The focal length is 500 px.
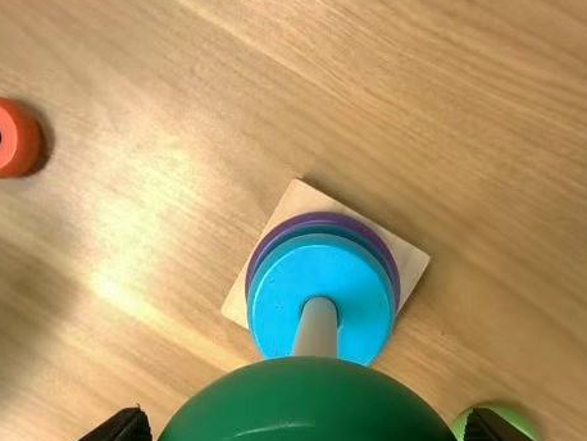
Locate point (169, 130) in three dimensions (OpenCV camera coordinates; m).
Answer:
(-0.068, -0.050, 0.282)

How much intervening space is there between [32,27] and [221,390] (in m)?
0.277

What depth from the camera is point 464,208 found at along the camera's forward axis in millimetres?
271

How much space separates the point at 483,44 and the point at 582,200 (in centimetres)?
9.9

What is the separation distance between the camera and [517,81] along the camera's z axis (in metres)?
0.263

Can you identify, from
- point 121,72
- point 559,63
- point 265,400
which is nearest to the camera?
point 265,400

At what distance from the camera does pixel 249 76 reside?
10.84 inches

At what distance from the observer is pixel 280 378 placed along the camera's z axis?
79mm

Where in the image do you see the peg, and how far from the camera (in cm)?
(317, 330), 16.3 cm

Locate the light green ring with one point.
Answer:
(517,421)

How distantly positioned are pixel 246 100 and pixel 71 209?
0.120 meters

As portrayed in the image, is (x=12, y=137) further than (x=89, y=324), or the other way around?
(x=89, y=324)

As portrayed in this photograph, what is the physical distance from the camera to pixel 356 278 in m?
0.198

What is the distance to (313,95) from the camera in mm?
273

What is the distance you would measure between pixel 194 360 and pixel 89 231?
0.097 meters

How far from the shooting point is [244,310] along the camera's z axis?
0.265 meters

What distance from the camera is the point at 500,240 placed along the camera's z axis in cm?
27.0

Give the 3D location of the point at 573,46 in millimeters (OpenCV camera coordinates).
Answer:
(145, -90, 259)

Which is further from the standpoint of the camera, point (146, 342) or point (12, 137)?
point (146, 342)
